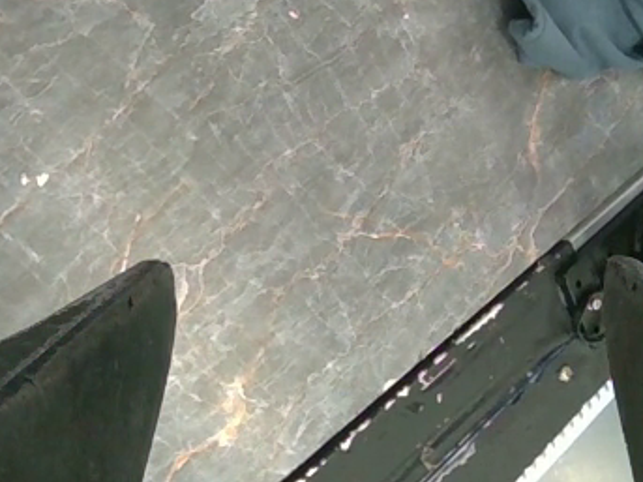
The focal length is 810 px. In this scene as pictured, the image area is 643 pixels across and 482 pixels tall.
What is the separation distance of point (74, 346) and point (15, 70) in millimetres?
311

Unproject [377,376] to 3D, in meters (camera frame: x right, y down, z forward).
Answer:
(0.035, 0.081, 0.498)

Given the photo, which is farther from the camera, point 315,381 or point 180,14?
point 315,381

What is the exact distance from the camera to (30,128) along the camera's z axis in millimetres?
389

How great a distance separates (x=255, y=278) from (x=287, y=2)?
0.508 feet

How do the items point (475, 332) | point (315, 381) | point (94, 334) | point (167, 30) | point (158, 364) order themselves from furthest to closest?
point (475, 332) > point (315, 381) > point (167, 30) > point (158, 364) > point (94, 334)

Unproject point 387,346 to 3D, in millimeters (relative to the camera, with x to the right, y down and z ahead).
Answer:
(41, 64, 502)

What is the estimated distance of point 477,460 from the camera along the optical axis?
539mm

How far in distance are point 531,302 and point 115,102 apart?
1.029ft

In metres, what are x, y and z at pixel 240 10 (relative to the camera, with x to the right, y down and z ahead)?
(-0.043, -0.125, 0.437)

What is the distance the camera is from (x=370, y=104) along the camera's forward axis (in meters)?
0.484

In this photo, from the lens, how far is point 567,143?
0.572 metres

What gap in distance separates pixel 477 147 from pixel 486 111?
0.026m

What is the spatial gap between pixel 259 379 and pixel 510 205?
0.692ft

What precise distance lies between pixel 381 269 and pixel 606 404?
9.22 inches

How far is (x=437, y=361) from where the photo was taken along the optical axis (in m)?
0.523

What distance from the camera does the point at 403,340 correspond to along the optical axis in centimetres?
50.7

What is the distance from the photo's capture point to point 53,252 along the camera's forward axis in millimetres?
398

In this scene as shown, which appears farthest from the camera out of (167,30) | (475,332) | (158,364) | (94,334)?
(475,332)

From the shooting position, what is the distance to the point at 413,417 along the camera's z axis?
51.5cm

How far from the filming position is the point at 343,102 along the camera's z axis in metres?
0.475

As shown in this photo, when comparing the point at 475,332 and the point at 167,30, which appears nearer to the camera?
the point at 167,30
